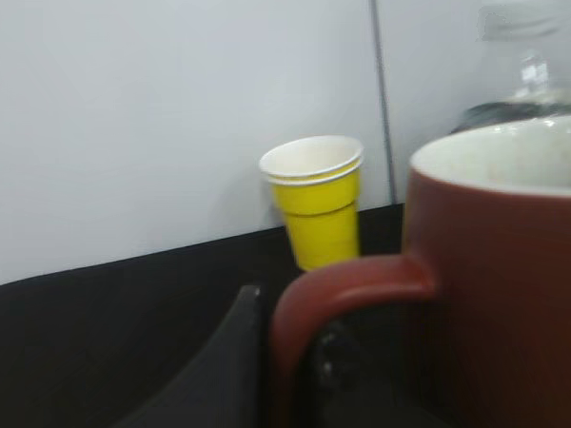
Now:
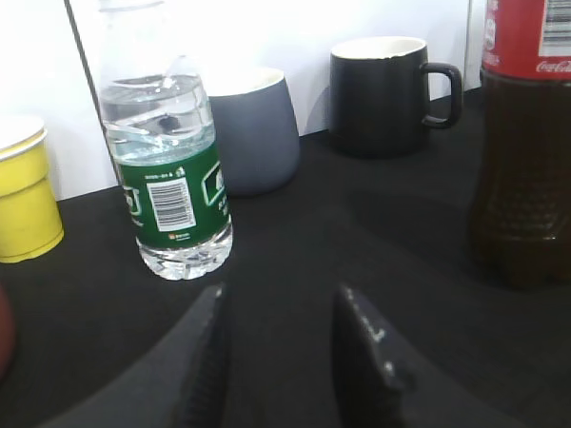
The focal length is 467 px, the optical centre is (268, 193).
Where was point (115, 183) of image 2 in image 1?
[388, 201]
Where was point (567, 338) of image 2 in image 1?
out of view
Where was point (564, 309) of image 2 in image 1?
out of view
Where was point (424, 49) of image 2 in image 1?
out of view
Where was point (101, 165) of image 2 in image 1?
[378, 183]
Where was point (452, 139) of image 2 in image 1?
out of view
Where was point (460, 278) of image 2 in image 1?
out of view
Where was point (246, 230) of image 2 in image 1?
out of view
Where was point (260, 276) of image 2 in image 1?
out of view
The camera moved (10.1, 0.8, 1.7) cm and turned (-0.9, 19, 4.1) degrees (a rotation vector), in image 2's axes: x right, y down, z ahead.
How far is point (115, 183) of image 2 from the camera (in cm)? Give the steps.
Same point in image 1: (388, 201)
Lens distortion: small
With the camera's turn undone = (388, 201) rotated by (0.9, -19, -4.1) degrees = (231, 191)
Shift in x = 231 - 115 = 116 px
Pixels from centre = 231 - 268 = -37 px
Depth = (focal length · move right - pixels from centre · move ahead) / shift = (467 · 10.1 - (-37) · 1.7) / 116 = (4716.7 - (-62.9)) / 116 = 4779.6 / 116 = 41.2 cm
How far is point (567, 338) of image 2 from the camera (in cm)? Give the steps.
Same point in image 1: out of view, so can't triangulate
Depth by eye ≈ 20.7 cm
